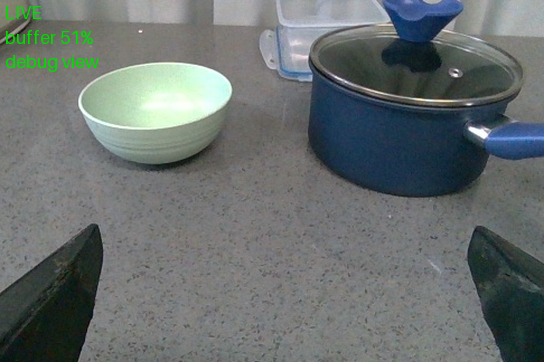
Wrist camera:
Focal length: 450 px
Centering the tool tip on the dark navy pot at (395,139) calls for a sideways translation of 103 mm right.
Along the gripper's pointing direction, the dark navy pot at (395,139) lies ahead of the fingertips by 200 mm.
